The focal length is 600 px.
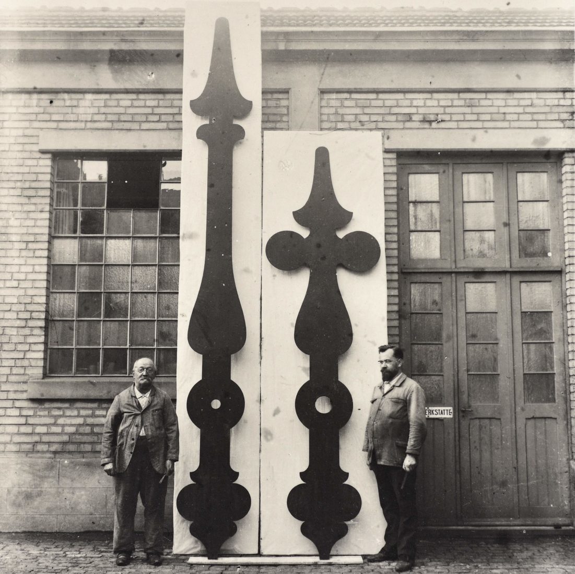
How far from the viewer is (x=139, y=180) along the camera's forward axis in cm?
691

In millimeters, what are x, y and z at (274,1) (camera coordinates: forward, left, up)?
(6668, 144, 3146)

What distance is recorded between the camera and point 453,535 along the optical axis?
20.5 feet

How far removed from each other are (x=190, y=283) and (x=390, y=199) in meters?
2.45

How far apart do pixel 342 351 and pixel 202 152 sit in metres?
2.36

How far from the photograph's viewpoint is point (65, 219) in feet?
22.6

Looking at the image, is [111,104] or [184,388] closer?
[184,388]

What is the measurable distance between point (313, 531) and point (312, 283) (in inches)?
88.0

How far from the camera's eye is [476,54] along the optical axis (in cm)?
674

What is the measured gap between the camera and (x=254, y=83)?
5.99 meters

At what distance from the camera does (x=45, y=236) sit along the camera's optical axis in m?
6.72

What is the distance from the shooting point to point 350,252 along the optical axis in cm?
573

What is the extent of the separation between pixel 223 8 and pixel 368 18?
1.64 meters

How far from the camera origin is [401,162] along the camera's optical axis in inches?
267

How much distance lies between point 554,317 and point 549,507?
203 centimetres

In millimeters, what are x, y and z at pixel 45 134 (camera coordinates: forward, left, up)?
(6793, 2715, 1709)

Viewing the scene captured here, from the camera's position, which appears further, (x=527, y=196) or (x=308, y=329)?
(x=527, y=196)

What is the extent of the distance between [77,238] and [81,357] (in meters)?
1.35

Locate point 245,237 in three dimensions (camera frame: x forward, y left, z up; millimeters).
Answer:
(5781, 399, 472)

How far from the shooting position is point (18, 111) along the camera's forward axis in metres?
6.86

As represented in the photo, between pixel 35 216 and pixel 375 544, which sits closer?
pixel 375 544
